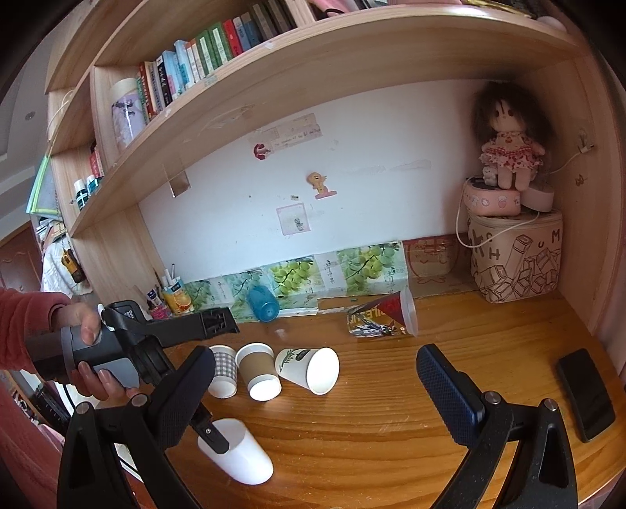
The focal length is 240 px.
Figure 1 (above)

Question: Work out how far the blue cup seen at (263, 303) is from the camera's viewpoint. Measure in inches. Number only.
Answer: 22.1

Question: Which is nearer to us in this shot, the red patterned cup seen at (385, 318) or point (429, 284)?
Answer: red patterned cup seen at (385, 318)

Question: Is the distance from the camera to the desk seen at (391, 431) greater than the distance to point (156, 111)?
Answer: No

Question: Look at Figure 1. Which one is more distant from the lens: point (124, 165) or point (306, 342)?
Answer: point (306, 342)

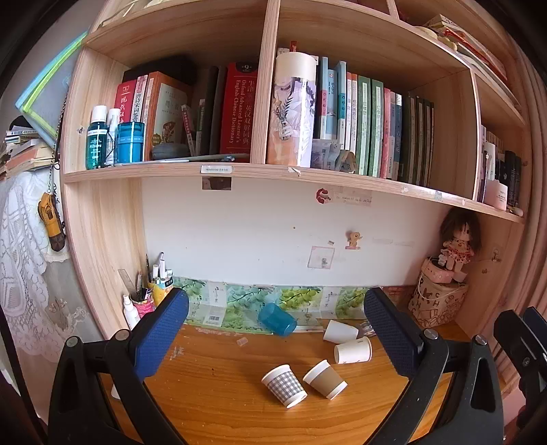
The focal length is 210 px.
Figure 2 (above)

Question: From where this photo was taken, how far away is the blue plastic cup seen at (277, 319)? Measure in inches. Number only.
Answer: 21.8

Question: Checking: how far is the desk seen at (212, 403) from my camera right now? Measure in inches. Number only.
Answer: 12.4

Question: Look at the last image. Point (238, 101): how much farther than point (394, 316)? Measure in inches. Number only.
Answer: 10.3

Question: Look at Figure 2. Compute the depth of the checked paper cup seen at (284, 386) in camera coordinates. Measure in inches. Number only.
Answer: 13.1

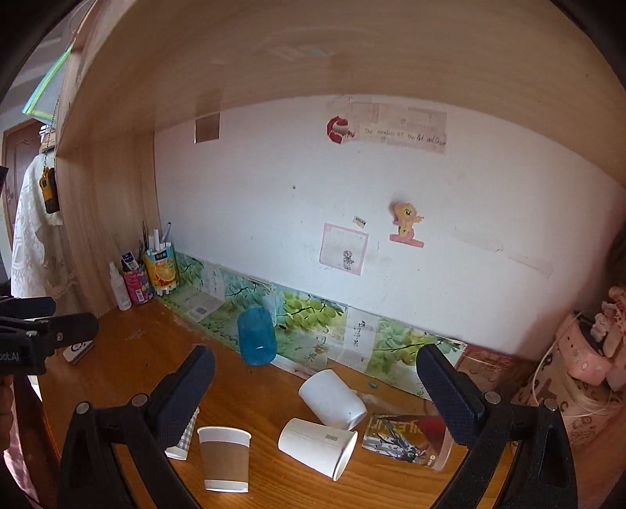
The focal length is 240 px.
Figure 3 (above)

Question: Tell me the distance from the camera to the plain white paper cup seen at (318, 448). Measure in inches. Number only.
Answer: 9.1

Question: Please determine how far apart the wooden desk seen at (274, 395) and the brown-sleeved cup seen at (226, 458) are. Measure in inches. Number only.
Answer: 6.1

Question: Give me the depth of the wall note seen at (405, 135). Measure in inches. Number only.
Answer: 10.2

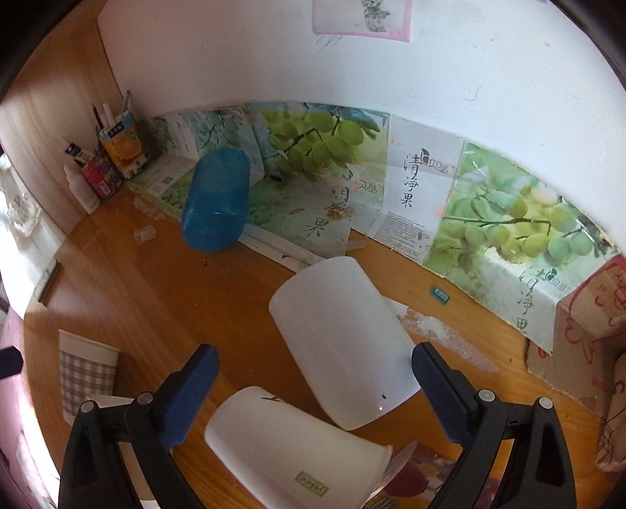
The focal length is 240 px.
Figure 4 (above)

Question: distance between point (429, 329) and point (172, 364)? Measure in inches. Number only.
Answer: 8.3

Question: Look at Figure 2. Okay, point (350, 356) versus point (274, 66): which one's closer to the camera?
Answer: point (274, 66)

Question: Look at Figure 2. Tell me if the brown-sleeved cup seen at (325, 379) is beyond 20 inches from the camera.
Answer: No

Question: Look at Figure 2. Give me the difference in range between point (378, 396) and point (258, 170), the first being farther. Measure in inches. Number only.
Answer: 3.4

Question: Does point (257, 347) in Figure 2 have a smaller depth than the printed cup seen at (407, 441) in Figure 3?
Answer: No

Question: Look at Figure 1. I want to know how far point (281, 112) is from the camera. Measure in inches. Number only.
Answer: 15.5

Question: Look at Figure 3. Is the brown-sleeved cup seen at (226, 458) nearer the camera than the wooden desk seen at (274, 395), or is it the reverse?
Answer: brown-sleeved cup

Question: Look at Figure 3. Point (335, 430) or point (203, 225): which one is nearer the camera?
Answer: point (335, 430)

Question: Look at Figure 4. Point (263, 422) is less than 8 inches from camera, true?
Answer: Yes

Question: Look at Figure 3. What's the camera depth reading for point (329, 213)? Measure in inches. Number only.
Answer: 14.0

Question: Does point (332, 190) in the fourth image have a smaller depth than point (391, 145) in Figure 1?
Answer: Yes

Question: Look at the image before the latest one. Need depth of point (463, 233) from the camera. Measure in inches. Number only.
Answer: 10.9

